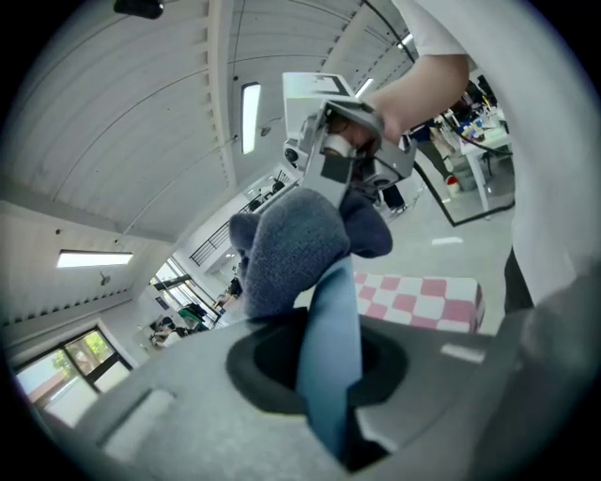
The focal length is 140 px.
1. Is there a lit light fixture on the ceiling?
Yes, there is.
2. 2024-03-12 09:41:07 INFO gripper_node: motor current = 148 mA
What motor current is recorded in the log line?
The recorded motor current is 148 mA.
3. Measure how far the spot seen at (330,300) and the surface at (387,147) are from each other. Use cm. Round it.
around 15 cm
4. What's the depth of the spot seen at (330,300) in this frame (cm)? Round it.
around 7 cm
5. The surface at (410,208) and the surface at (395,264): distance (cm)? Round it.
around 90 cm
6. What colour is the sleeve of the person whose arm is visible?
The sleeve is white.
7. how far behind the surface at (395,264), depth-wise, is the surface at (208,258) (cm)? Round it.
around 345 cm
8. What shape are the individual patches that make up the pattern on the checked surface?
The patches in the pattern are roughly square.
